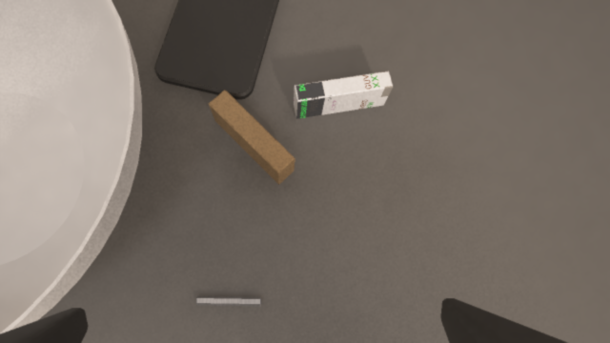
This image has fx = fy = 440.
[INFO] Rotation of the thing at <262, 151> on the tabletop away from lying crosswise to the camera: 45 degrees
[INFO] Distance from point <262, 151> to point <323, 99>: 5.5 cm
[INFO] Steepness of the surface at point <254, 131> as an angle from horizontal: 0 degrees
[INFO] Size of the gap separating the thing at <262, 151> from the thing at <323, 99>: 2.9 cm
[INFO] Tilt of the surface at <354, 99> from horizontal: 90 degrees
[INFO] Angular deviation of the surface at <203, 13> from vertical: 90 degrees
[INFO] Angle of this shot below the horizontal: 74 degrees
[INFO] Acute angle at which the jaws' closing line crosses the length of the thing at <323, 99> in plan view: 9 degrees
